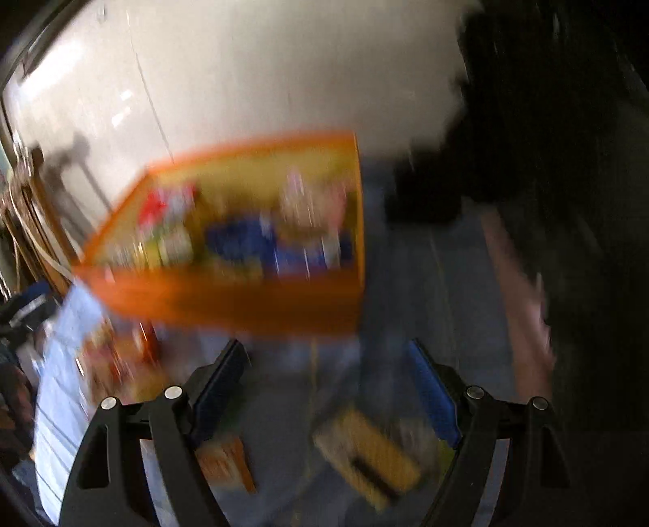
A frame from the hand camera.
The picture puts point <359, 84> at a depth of 259 mm.
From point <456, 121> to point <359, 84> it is 138 mm.
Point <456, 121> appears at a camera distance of 209 mm.
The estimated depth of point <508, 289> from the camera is 249 mm.
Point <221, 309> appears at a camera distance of 200 mm.
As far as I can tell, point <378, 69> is 237 mm from the camera.
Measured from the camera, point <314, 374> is 225 mm away.
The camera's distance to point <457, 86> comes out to 179 mm.
